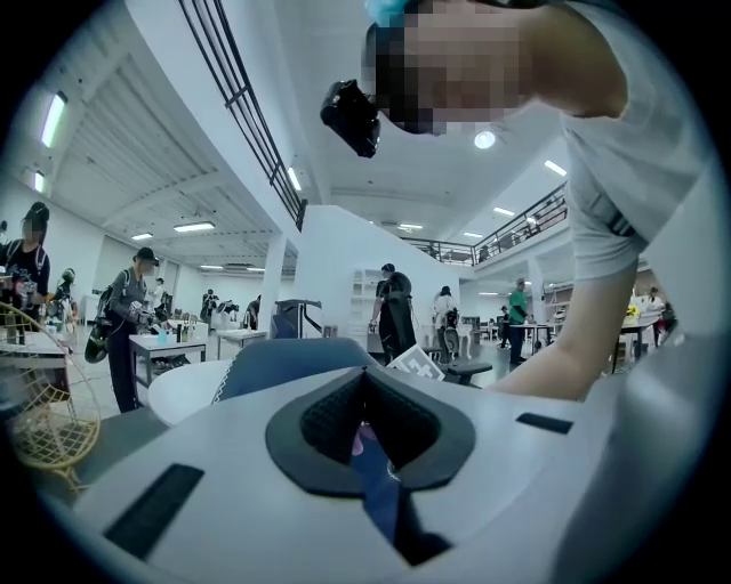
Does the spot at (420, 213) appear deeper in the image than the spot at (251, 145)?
Yes
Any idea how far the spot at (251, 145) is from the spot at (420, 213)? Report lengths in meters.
Looks like 6.34 m.
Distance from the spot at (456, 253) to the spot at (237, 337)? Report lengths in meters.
About 5.86 m.
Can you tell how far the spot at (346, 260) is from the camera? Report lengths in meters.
About 3.34 m from the camera.
